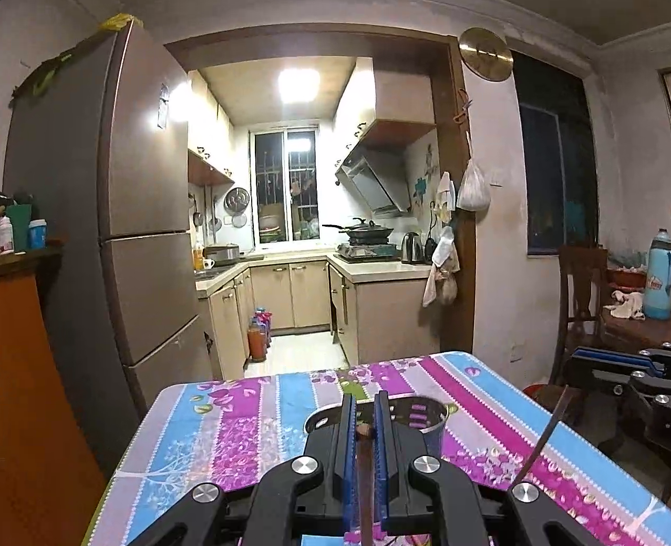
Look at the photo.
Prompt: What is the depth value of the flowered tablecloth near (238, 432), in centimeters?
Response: Approximately 50 centimeters.

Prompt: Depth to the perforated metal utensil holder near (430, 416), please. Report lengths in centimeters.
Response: I'd say 33 centimeters.

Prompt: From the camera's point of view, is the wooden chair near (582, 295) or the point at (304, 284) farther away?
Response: The more distant is the point at (304, 284).

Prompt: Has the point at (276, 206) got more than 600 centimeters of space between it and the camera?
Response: No

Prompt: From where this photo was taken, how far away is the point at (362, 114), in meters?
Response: It's about 1.92 meters away.

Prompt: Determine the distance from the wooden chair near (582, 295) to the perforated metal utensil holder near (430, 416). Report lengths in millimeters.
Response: About 1890 millimeters, straight-line.

